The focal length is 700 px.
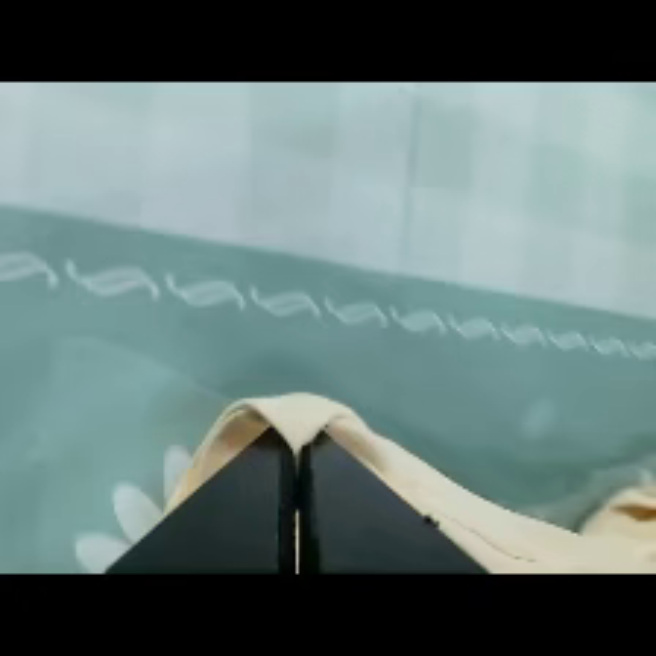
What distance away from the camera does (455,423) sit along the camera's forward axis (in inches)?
12.87

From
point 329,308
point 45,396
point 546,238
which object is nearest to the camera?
point 45,396

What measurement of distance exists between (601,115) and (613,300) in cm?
9.9

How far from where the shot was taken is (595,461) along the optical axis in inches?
15.14

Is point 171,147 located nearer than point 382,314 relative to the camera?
Yes

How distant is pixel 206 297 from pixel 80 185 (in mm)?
58

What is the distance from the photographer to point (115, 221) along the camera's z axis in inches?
9.44

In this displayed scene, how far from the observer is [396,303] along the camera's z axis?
30.6cm

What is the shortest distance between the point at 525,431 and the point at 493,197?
0.117m

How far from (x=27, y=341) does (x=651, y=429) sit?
349mm

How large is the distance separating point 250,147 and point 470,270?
122 mm

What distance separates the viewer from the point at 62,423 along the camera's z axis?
232 mm

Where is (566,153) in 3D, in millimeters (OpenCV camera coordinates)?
(133, -95, 359)

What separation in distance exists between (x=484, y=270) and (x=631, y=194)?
4.73 inches

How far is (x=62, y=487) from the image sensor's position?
0.761 feet

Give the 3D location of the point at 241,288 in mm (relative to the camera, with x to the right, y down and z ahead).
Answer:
(-24, -19, 266)

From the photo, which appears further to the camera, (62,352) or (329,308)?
(329,308)

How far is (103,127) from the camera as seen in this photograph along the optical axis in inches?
9.31

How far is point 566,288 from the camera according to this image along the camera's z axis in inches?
14.36

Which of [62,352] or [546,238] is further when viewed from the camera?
[546,238]

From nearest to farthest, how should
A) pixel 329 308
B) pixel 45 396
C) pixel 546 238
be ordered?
1. pixel 45 396
2. pixel 329 308
3. pixel 546 238

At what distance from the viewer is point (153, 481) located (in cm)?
24.9

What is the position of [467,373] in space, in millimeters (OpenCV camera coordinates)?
(76, 16, 329)
